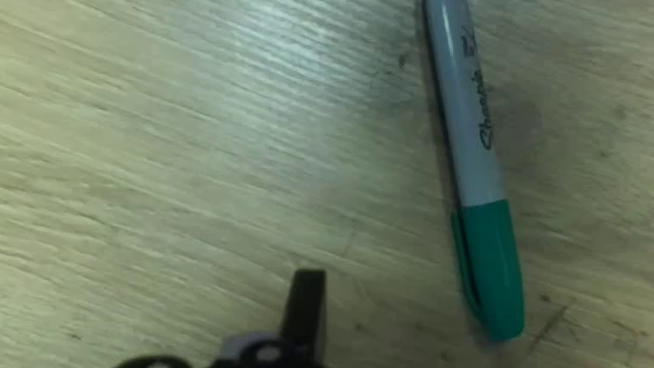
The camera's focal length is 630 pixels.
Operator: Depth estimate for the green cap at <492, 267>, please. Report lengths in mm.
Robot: Its depth is about 235 millimeters.
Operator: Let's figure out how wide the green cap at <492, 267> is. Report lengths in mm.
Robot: Approximately 22 millimeters.
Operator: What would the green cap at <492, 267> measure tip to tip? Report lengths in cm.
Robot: I make the green cap at <492, 267> about 5.3 centimeters.
